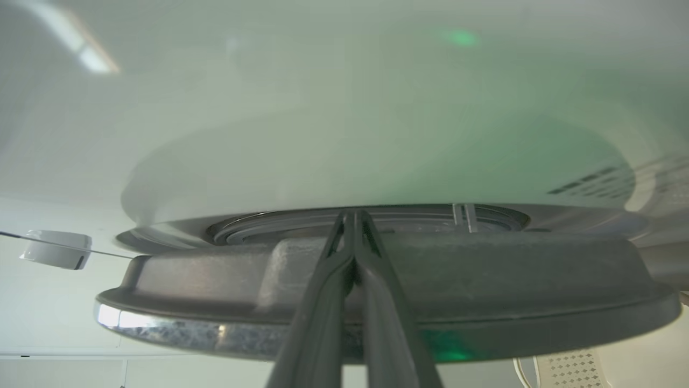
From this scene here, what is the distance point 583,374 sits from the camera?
397mm

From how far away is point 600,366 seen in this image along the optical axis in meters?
0.395

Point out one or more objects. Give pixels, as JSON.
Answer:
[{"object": "door", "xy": [485, 280]}]
